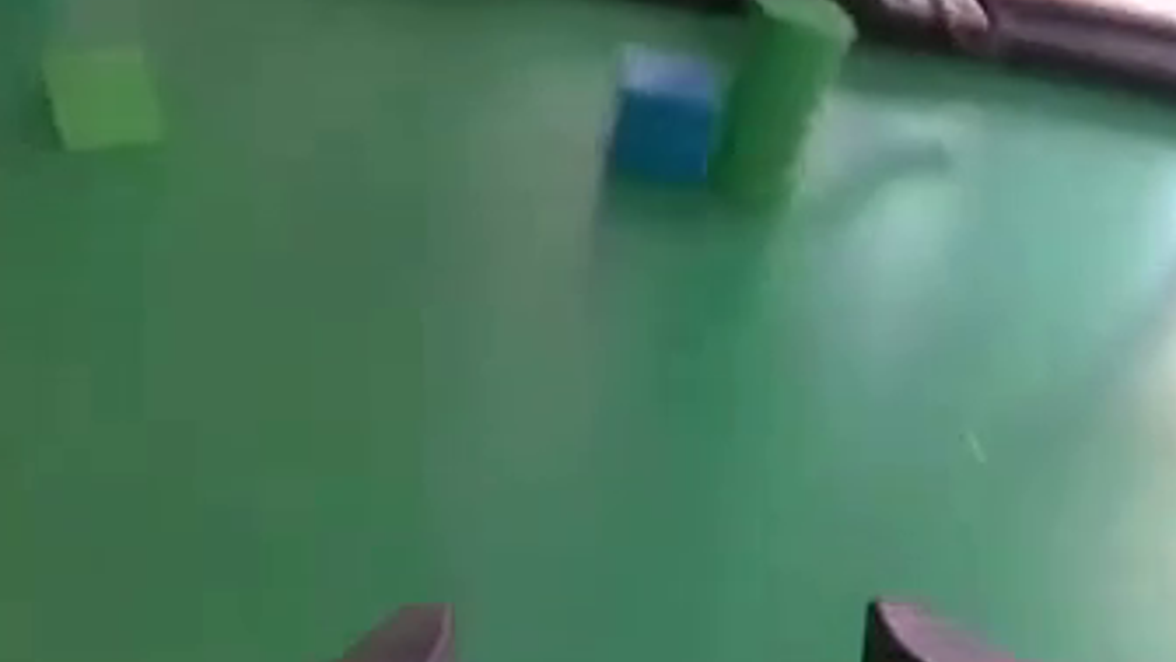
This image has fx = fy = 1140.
What width must the gripper clear to close on the green block at (110, 92)?
A: 1.2 inches
B: 0.6 inches
C: 2.4 inches
Answer: A
what depth is the green block at (110, 92) at
A: 13.2 inches
B: 8.8 inches
Answer: A
What distance separates the green cylinder at (782, 85) from the camera?
A: 21.6 inches
B: 13.8 inches
Answer: B
